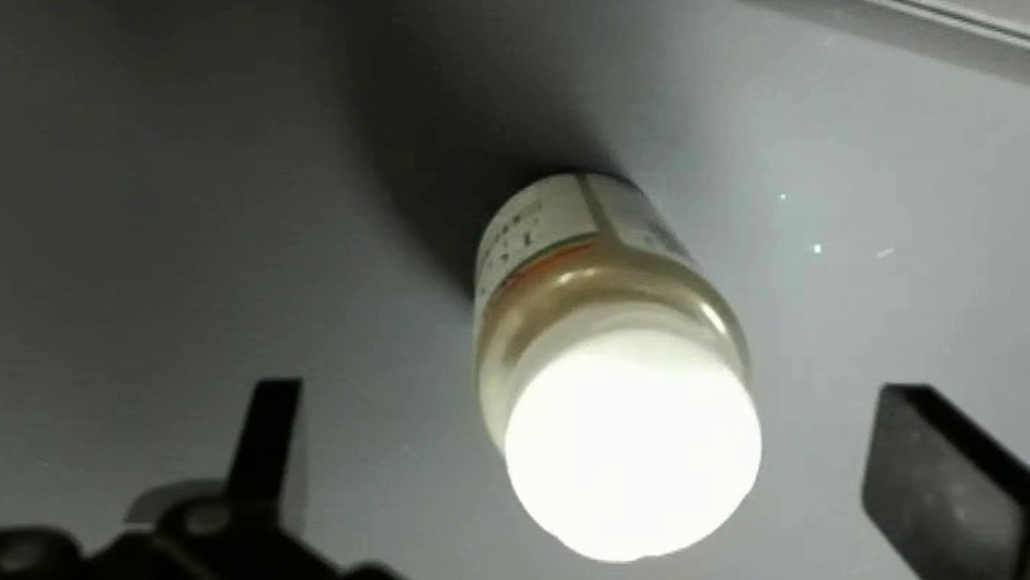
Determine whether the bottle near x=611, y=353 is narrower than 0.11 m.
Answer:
Yes
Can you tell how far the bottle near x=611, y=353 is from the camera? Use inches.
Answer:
About 6.5 in
